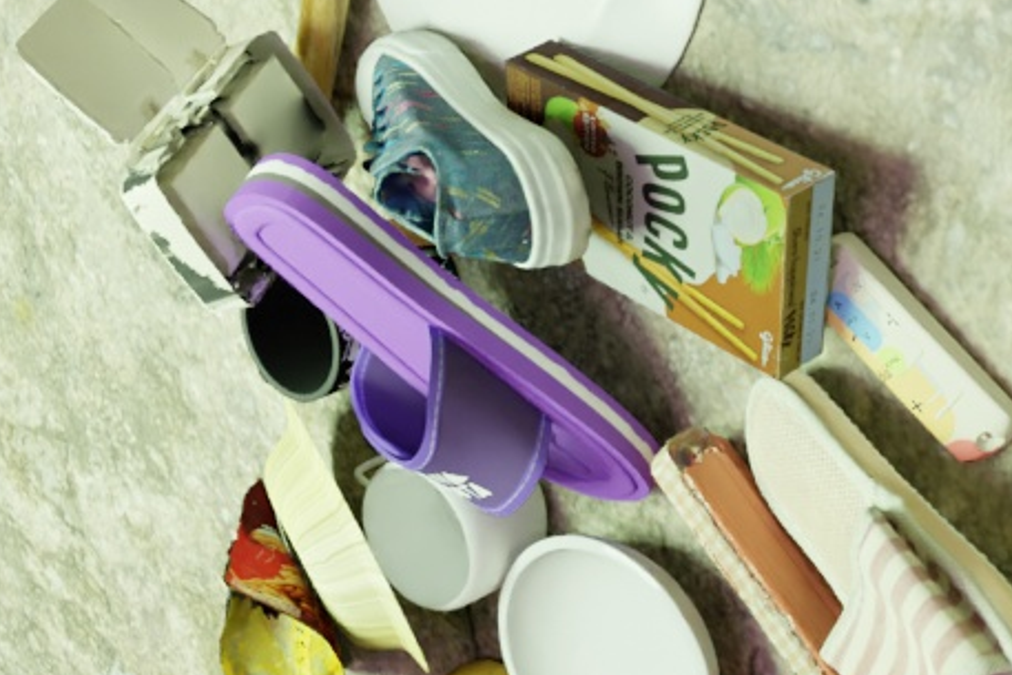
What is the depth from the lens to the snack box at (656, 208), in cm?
98.6
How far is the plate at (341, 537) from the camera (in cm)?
120.3
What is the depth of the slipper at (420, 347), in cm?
105.1
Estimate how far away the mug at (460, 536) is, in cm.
117.1
